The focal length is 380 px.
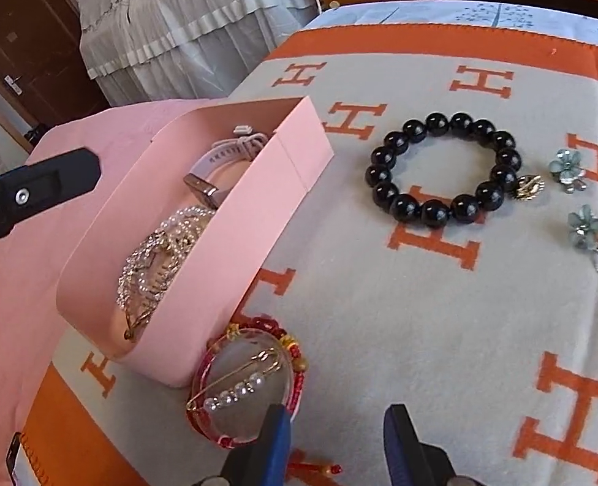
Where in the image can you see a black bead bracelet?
(442,168)

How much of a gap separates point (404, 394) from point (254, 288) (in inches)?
3.96

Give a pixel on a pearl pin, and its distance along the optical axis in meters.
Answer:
[246, 386], 0.169 meters

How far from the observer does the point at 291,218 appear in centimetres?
22.5

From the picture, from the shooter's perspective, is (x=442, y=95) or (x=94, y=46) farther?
(x=94, y=46)

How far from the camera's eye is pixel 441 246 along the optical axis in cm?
17.4

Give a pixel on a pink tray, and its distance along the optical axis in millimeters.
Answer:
(249, 239), 201 millimeters

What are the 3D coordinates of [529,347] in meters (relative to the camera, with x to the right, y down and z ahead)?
(0.094, 0.039, 0.128)

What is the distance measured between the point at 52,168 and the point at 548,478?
8.66 inches

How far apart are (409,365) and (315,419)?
4.7 centimetres

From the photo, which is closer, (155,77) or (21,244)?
(21,244)

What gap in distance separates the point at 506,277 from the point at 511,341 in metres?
0.03

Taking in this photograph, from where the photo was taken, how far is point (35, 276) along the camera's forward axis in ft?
2.23

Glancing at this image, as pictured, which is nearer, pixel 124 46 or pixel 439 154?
pixel 439 154

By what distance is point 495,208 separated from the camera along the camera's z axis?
16.9cm

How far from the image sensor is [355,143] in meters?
0.25

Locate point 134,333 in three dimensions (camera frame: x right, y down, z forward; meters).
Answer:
(-0.108, 0.053, 0.221)

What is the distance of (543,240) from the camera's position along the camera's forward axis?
15.3 centimetres

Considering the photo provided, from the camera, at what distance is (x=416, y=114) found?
24.3 centimetres

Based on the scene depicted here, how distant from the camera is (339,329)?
0.17 m
